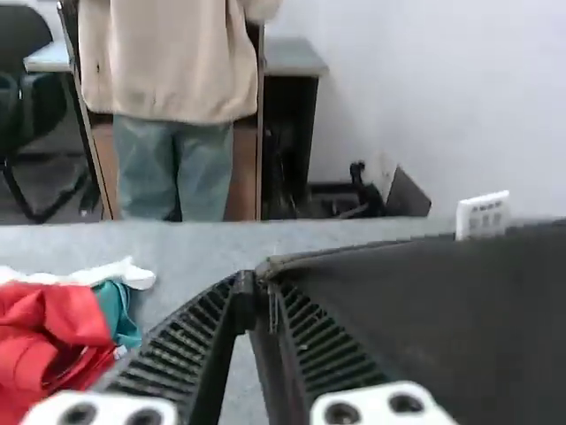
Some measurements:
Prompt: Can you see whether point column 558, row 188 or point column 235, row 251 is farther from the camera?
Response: point column 558, row 188

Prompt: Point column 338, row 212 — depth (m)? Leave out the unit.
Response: 1.82

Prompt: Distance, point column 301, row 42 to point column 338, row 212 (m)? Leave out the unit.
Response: 0.75

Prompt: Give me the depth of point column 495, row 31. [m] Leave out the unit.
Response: 0.96

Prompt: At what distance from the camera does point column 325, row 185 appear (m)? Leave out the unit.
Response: 1.91

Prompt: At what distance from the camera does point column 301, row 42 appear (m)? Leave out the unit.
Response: 1.71

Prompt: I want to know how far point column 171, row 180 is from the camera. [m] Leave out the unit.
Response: 1.21

